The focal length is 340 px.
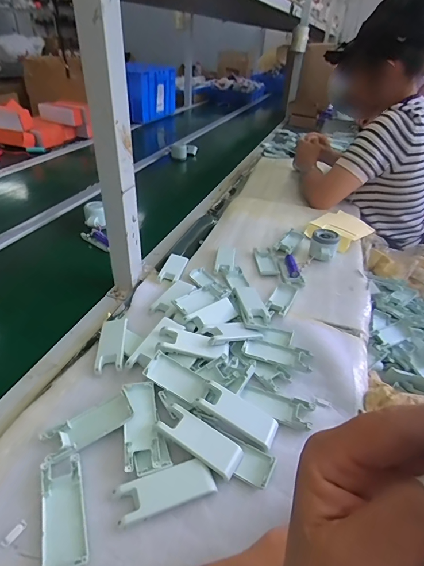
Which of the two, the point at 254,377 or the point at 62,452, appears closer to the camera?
the point at 62,452

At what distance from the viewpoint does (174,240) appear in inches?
32.54

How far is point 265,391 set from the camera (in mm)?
461

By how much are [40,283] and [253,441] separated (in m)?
1.229

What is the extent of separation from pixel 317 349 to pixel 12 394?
43.0 centimetres

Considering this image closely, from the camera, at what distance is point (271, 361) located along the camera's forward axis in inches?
19.48

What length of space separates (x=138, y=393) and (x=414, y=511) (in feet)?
1.171

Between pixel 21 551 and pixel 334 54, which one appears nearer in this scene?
pixel 21 551

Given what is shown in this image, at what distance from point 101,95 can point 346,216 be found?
68.9 cm

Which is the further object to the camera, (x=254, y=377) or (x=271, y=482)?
(x=254, y=377)

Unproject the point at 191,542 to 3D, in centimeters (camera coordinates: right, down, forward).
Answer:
(-2.0, 24.8, 31.7)

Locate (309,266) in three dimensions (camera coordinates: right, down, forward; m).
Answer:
(0.202, -0.032, 0.715)

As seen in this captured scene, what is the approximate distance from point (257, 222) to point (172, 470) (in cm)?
63.4

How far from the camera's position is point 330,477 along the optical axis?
138 millimetres

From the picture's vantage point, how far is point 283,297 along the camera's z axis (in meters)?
0.624

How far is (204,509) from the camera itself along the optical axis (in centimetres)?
34.1

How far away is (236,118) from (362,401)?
2.540 metres

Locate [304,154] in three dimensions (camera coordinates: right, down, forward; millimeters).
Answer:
(318, -443, 1205)

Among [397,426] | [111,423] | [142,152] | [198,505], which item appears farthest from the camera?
[142,152]

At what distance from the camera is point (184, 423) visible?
0.392 metres

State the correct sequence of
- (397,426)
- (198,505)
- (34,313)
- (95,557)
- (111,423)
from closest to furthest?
(397,426) < (95,557) < (198,505) < (111,423) < (34,313)

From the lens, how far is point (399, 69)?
0.902 meters

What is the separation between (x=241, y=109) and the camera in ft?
8.392
